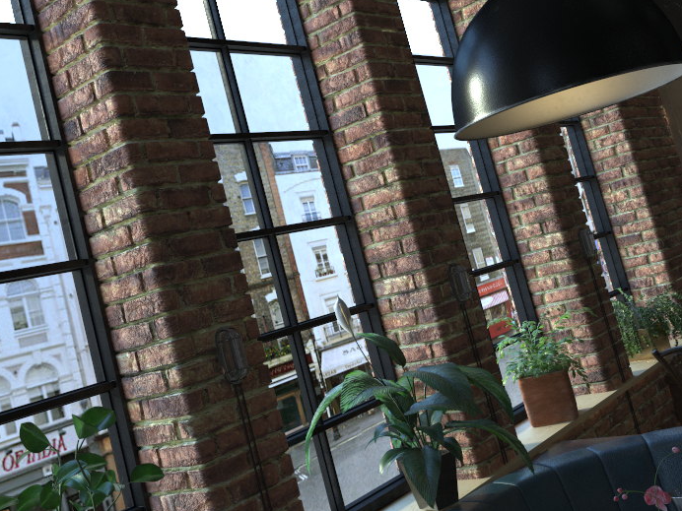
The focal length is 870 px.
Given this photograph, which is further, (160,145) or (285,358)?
(285,358)

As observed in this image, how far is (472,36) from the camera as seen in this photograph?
6.11 ft

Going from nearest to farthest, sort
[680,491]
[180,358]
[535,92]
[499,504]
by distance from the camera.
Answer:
[535,92]
[180,358]
[680,491]
[499,504]

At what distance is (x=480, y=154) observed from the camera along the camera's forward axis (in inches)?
169

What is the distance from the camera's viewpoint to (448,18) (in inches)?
169

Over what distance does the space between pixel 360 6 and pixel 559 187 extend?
152 cm

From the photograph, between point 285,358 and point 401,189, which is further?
point 401,189

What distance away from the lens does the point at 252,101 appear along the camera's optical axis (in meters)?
3.08

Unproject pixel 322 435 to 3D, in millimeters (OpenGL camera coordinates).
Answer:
(-61, -603, -2959)

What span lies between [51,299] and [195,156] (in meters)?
0.55

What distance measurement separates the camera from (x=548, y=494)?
9.83ft

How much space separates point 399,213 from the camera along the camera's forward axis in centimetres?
319

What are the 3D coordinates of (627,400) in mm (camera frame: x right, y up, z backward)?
(1342, -675, -4217)

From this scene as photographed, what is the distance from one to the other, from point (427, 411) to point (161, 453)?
0.99 m

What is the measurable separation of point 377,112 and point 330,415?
111cm

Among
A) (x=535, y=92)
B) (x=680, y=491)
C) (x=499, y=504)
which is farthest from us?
(x=499, y=504)

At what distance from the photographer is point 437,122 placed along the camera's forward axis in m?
4.05

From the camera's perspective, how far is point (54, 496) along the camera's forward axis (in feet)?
6.08

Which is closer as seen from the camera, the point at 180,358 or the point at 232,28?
the point at 180,358

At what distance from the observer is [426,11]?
4209 millimetres

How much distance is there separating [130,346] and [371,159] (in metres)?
1.30

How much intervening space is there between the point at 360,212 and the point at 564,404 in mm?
1218

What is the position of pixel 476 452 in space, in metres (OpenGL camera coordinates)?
(0.48, -0.69, -3.15)
